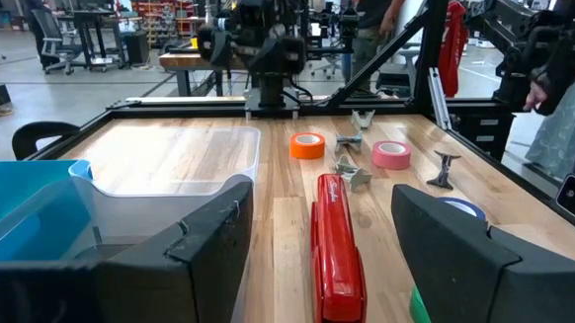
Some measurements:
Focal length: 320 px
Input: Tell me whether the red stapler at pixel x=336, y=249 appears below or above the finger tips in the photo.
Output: below
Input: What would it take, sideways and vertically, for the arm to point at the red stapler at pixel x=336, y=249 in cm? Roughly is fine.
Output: right by 2 centimetres, down by 11 centimetres
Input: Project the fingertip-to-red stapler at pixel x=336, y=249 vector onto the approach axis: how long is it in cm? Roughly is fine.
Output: 12 centimetres
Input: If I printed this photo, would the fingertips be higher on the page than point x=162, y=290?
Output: yes
